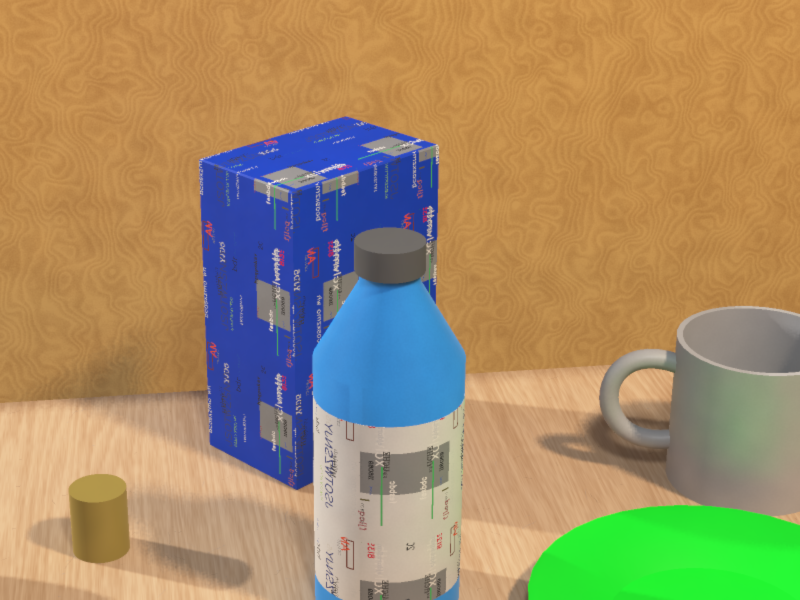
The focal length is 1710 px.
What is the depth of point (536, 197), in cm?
110.1
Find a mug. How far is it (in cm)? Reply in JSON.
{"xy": [725, 408], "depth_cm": 82.9}
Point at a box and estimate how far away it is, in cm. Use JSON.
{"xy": [295, 270], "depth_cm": 81.7}
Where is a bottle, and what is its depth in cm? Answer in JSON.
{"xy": [388, 433], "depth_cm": 70.8}
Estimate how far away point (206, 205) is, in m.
0.849
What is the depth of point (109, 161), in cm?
104.5
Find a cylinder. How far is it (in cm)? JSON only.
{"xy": [99, 518], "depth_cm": 79.1}
